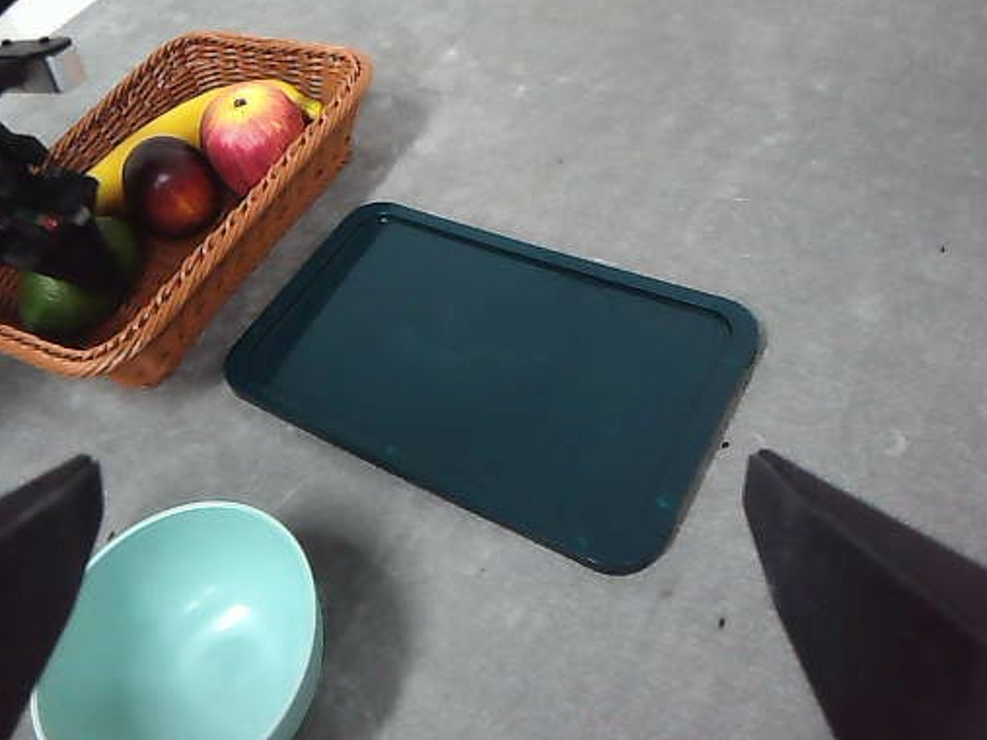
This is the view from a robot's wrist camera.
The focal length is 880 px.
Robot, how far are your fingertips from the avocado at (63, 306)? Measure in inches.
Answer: 17.6 in away.
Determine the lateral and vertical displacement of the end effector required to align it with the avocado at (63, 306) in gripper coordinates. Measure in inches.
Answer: It's 8.3 in to the left and 5.3 in down in the gripper's frame.
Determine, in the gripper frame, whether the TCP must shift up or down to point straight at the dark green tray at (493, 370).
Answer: The gripper should go down.
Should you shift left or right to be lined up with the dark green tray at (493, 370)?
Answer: The dark green tray at (493, 370)? right.
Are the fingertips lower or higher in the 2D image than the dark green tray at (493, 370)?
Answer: In the 2D image, the fingertips appear lower than the dark green tray at (493, 370).
